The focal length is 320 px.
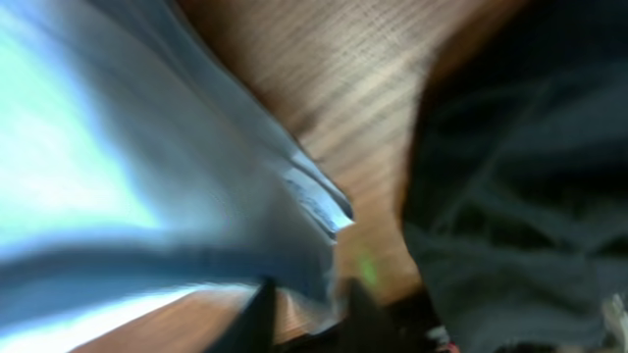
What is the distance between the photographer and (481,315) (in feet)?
0.726

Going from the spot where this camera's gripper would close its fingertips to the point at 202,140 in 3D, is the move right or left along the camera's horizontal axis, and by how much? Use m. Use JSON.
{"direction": "left", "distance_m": 0.039}

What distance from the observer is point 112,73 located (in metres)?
0.092

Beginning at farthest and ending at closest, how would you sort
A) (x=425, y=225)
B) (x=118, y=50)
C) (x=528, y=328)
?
(x=528, y=328) > (x=425, y=225) > (x=118, y=50)

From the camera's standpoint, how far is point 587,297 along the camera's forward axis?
216 mm

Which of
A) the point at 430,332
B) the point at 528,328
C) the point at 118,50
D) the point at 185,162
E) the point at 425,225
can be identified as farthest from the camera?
the point at 430,332

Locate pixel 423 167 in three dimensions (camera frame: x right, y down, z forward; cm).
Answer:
(4.6, -0.3, 13.0)

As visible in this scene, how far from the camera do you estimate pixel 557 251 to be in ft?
0.567

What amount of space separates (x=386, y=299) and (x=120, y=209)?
206mm

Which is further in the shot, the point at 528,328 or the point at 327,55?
the point at 528,328

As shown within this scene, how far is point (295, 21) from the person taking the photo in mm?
90

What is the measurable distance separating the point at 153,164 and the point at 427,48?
10.4 centimetres

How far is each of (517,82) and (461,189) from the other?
4.3cm

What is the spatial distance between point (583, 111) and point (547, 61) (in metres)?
0.041

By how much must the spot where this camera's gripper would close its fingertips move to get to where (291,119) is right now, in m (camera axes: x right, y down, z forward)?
(-0.007, -0.055, 0.020)

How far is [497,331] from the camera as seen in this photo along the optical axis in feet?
0.746

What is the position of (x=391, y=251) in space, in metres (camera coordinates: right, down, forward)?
(0.050, 0.048, 0.198)

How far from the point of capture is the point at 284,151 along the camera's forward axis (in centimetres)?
12.4

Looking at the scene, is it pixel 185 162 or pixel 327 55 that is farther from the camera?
pixel 185 162

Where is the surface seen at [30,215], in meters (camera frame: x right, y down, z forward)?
(-0.114, 0.016, 0.128)

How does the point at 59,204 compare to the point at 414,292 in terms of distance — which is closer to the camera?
the point at 59,204

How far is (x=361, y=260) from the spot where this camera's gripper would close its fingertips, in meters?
0.113

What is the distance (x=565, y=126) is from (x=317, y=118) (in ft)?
0.306

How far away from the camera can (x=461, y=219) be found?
0.506 ft

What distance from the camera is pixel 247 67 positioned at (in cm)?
9.8

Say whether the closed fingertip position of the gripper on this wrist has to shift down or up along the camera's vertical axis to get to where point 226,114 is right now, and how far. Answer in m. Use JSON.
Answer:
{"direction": "up", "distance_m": 0.056}

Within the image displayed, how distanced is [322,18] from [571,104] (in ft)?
0.269
